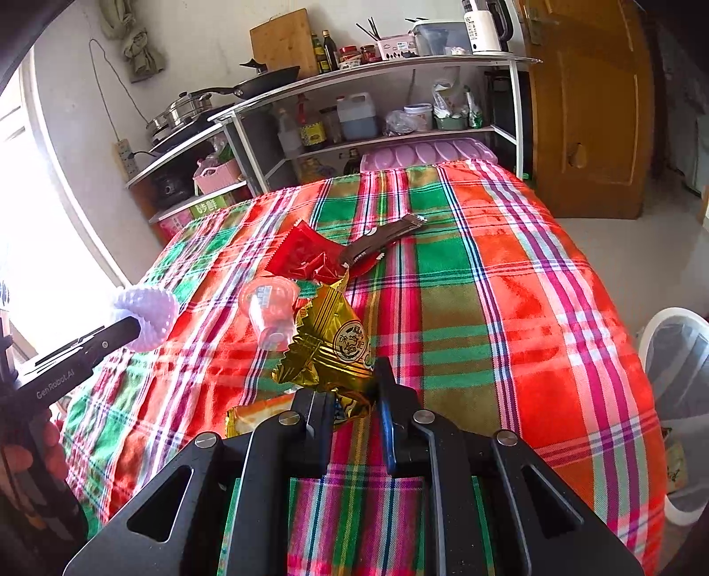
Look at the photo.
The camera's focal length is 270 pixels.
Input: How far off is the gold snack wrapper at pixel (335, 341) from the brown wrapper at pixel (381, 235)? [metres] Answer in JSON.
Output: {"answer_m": 0.16}
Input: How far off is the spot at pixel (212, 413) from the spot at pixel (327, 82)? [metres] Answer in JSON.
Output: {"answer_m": 0.96}
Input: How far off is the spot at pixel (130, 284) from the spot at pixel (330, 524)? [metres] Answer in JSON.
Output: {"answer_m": 1.42}
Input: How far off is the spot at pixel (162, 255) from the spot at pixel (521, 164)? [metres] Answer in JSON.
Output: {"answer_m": 1.11}
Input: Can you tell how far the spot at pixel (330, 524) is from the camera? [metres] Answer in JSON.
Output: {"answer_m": 0.10}
